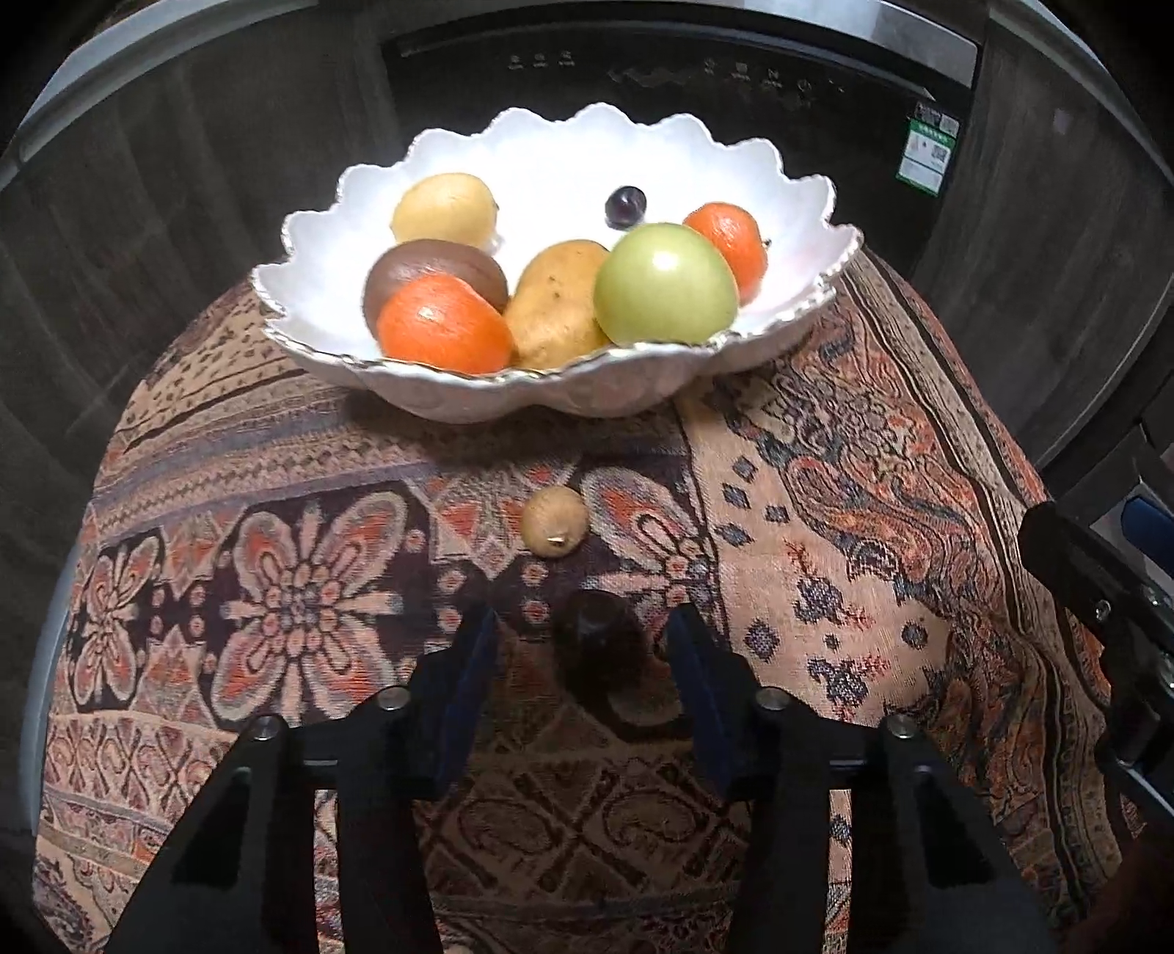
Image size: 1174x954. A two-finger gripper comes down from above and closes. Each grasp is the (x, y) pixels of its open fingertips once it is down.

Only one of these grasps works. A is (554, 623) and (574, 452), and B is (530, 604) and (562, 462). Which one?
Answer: B

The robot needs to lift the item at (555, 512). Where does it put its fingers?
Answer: [[489, 544], [620, 514]]

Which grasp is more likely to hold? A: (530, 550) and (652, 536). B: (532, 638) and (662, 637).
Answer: B

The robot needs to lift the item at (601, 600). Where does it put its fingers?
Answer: [[529, 637], [665, 632]]

